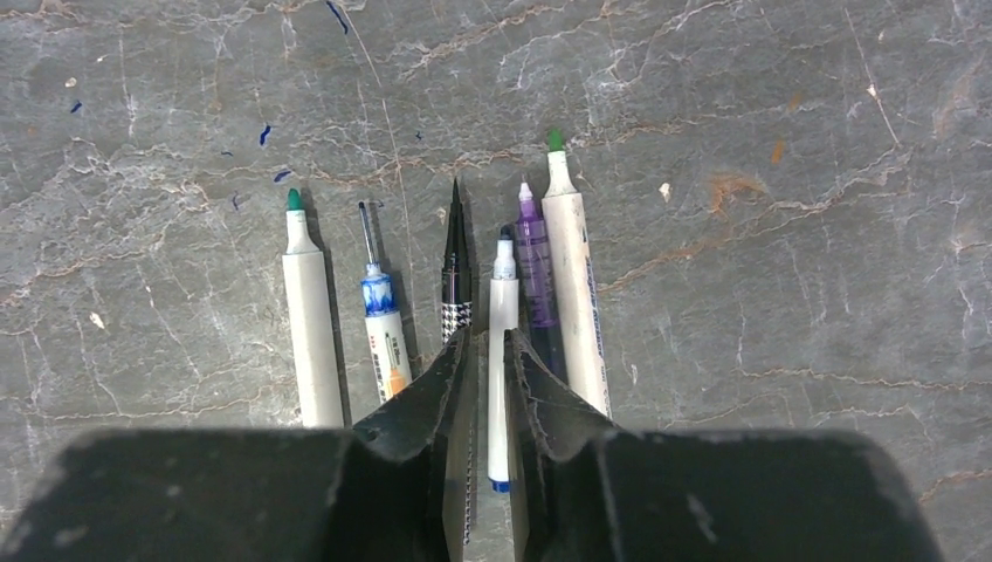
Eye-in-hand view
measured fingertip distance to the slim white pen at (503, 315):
0.014 meters
